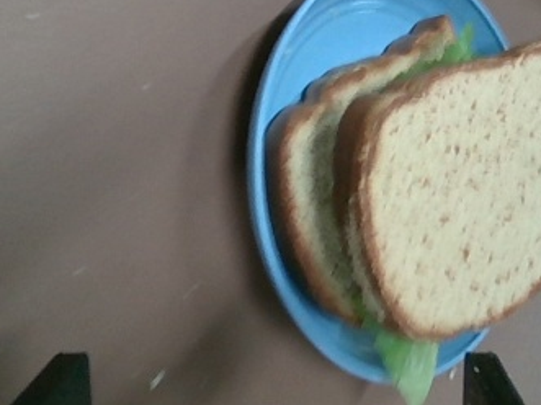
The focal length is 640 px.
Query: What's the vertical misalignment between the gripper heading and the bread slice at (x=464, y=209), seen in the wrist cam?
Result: 2cm up
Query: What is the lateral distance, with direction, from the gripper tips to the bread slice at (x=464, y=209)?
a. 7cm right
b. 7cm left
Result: a
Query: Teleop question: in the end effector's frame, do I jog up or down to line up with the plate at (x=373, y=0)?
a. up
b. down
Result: a
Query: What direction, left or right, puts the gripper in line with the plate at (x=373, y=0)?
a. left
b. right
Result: b
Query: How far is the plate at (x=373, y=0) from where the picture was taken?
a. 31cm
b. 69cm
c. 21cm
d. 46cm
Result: a
